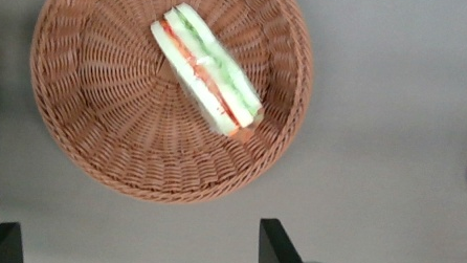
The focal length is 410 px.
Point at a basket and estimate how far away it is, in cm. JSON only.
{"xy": [99, 117], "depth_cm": 48.2}
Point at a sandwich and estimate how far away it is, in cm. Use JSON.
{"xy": [205, 70], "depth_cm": 37.9}
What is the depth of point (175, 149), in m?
0.489
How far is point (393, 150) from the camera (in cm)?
49.7
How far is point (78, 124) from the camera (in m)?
0.464
